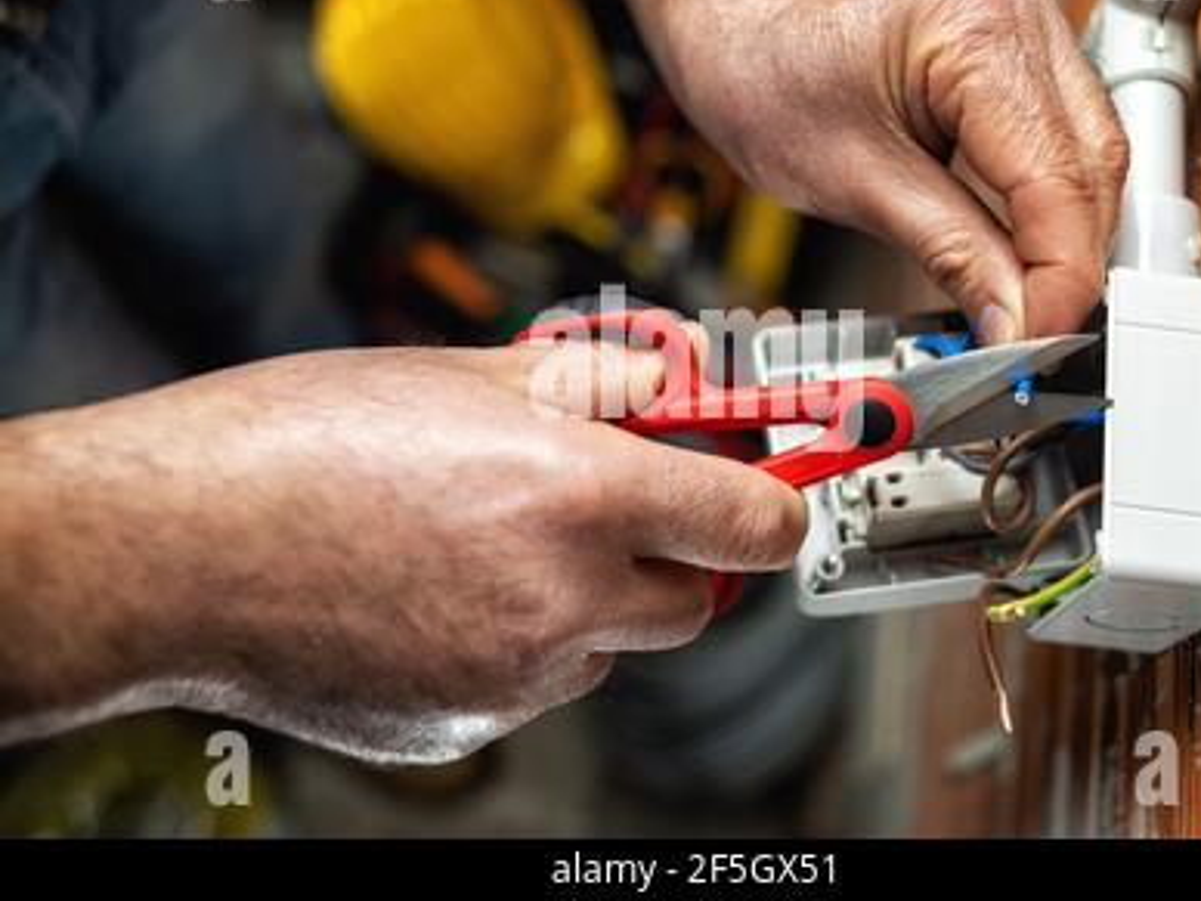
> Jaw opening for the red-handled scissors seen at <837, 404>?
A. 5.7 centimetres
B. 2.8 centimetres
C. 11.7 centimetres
A. 5.7 centimetres
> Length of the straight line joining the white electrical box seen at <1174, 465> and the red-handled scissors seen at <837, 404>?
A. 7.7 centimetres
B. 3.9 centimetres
A. 7.7 centimetres
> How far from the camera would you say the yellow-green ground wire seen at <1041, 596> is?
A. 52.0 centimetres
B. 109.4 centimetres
A. 52.0 centimetres
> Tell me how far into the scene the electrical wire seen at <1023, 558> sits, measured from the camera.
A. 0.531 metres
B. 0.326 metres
A. 0.531 metres
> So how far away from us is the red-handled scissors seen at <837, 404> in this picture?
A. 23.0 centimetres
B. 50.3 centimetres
B. 50.3 centimetres
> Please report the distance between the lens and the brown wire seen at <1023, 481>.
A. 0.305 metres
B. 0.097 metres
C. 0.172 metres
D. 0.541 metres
D. 0.541 metres
